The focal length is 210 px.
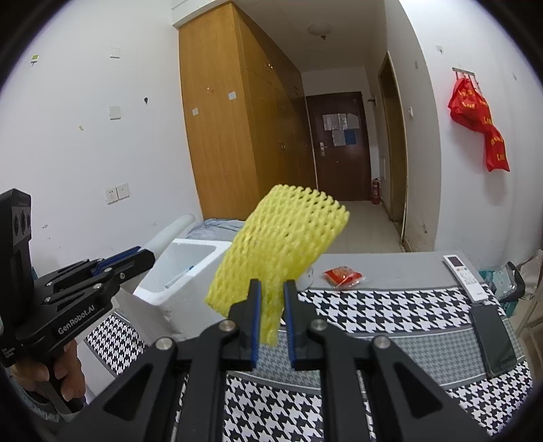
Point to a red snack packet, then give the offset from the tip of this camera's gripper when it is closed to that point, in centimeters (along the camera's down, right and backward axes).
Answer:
(343, 274), offset (5.9, 15.5, -30.1)

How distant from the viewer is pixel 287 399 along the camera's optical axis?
0.21 metres

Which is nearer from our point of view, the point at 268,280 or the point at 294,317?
the point at 294,317

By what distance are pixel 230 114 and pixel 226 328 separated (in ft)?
5.20

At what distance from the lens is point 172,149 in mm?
1402

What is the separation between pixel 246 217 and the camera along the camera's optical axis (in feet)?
5.39

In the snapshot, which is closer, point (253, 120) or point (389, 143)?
point (253, 120)

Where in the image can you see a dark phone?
(491, 340)

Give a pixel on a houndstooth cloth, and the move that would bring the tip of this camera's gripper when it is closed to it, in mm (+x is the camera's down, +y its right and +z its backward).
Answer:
(390, 312), offset (116, 221, -194)

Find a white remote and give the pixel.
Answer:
(465,277)

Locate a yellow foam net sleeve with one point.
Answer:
(281, 241)

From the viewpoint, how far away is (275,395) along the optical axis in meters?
0.22

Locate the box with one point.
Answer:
(176,272)

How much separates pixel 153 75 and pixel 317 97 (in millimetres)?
3001

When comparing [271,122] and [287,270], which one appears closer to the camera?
[287,270]

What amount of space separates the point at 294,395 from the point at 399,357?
9.66 inches

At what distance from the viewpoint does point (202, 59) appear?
1201 mm

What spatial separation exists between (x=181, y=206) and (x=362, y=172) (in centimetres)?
317.1

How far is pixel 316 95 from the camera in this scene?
10.343 feet

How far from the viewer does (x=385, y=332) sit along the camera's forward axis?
0.29m

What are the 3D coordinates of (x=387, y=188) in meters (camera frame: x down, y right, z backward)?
(-0.631, 1.712, -2.711)

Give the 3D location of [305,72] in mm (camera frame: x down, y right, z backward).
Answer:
(-2963, 625, -3023)

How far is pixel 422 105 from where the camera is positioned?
958mm
